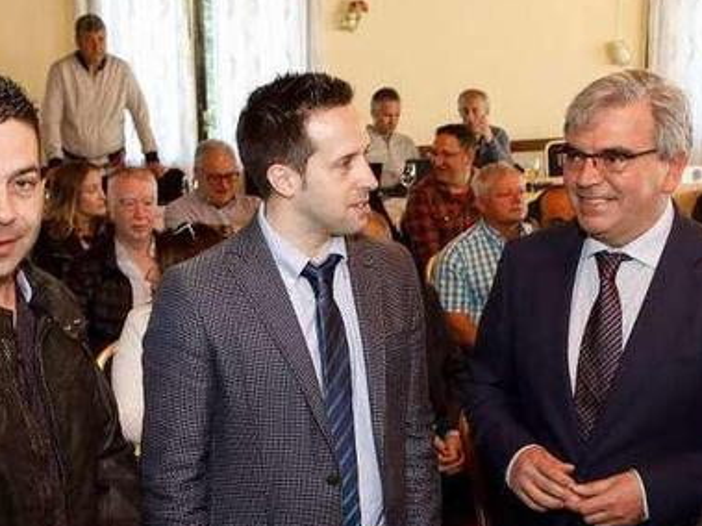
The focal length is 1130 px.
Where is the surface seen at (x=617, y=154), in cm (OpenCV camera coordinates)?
(48, -19, 215)

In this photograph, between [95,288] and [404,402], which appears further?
[95,288]

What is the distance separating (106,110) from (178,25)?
138 centimetres

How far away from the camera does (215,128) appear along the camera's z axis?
9.63 m

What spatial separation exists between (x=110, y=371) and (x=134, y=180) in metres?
1.28

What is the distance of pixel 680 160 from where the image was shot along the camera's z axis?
2239 millimetres

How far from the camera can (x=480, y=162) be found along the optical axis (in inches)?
332

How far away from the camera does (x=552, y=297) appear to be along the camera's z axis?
2306mm

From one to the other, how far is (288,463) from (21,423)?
517 millimetres

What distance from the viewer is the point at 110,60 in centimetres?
827

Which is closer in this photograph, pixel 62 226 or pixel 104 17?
pixel 62 226

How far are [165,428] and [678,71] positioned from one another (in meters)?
10.4

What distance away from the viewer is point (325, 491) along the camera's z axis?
6.37 ft

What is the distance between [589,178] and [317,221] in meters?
0.54

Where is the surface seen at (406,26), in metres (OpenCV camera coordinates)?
(0.47, -2.07, 10.24)

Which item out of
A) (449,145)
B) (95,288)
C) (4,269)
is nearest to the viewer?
(4,269)

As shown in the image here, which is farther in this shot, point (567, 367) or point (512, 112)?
point (512, 112)

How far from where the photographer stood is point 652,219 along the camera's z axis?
87.4 inches

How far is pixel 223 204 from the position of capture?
6085 millimetres

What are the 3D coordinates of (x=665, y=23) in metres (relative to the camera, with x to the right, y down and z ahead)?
(2.93, -2.25, 11.33)

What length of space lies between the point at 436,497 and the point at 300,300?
1.71 feet

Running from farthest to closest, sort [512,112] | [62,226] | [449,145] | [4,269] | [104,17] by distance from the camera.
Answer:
[512,112], [104,17], [449,145], [62,226], [4,269]

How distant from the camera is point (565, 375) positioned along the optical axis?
2254 mm
